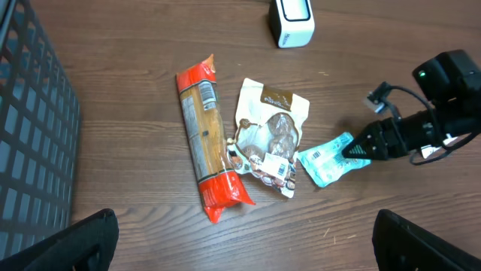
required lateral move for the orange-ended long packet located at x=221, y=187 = left
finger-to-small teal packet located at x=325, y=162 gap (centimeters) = 40.6
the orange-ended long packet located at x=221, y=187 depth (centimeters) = 39.0
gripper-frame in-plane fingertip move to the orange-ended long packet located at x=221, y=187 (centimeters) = left by 3.2 and down by 17.2
